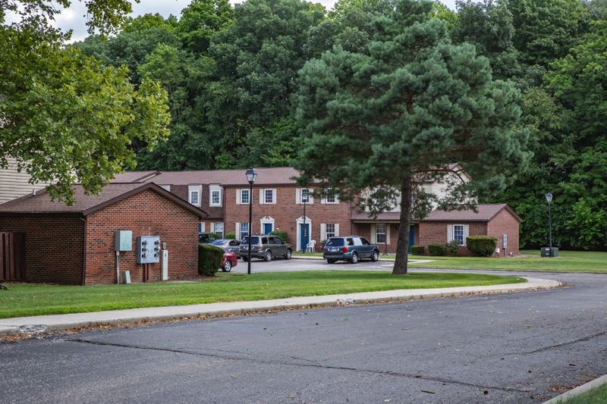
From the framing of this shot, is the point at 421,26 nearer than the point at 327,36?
Yes

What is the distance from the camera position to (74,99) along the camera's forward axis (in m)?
18.1

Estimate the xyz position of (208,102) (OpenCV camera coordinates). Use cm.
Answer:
(-1090, -1137, 7856)

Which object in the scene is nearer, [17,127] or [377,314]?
[377,314]

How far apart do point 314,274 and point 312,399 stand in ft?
76.8

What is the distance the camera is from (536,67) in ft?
227

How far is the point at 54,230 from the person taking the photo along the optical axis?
25.7 meters

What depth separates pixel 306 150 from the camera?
97.1ft

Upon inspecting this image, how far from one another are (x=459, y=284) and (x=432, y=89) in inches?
306

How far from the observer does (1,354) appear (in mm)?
9609

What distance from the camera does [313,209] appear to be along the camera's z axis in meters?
56.9

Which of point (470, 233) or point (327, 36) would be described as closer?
point (470, 233)

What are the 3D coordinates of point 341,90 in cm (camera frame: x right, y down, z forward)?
(166, -484, 2977)

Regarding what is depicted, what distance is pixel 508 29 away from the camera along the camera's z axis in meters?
68.4

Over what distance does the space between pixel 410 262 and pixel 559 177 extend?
28.0 meters

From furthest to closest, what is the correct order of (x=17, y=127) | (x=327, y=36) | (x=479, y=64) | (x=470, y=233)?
(x=327, y=36), (x=470, y=233), (x=479, y=64), (x=17, y=127)

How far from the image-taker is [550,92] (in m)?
67.1

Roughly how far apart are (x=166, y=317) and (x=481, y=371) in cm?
732

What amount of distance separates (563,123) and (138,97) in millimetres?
51214

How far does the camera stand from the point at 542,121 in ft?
206

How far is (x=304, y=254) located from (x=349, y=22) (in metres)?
31.8

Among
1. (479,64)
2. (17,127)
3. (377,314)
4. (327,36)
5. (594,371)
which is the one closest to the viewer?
(594,371)

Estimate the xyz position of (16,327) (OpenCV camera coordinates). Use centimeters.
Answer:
(-484, 212, 1157)
